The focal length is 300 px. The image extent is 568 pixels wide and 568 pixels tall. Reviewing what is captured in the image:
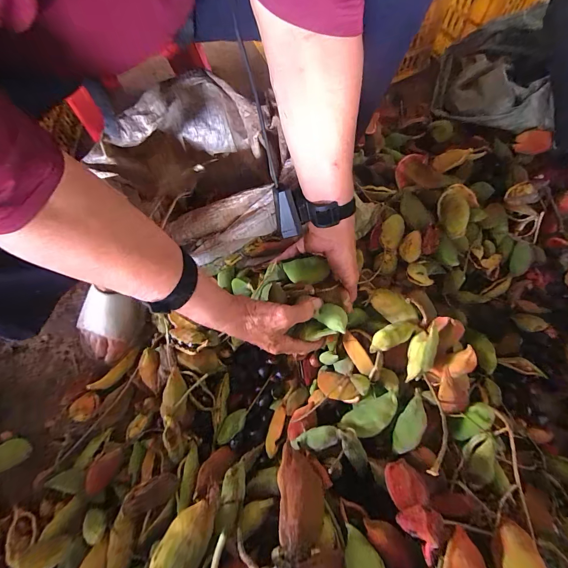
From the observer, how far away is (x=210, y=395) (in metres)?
0.54

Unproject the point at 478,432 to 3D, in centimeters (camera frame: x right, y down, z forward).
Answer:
(27.1, 20.4, 41.6)

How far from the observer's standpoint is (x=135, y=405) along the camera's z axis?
22.31 inches

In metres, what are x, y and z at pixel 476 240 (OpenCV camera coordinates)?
(0.375, -0.087, 0.555)

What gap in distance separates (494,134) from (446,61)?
26.2 centimetres

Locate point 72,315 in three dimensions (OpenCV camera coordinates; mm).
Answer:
(-426, 61, 649)

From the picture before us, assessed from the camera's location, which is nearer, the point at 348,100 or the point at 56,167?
the point at 56,167

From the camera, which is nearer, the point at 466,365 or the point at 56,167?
the point at 56,167

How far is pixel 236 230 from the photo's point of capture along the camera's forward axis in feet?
1.37

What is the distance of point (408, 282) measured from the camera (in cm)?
52.3

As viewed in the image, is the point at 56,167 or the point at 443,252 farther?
the point at 443,252

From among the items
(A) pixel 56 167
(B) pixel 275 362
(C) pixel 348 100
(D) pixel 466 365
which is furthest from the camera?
(B) pixel 275 362

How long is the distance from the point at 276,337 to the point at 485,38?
84.5cm

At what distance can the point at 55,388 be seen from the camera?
1.964 feet

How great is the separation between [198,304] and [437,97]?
29.64 inches

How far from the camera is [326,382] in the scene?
48.7 centimetres

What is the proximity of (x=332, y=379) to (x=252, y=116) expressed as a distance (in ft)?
1.33

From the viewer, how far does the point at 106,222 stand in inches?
11.42

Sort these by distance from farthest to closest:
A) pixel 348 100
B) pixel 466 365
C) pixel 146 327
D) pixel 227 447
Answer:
pixel 146 327
pixel 227 447
pixel 466 365
pixel 348 100

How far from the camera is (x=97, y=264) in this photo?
0.957 ft

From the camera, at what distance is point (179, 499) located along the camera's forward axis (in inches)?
18.58

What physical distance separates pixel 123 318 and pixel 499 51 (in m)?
1.01

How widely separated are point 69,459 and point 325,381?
44.5 centimetres
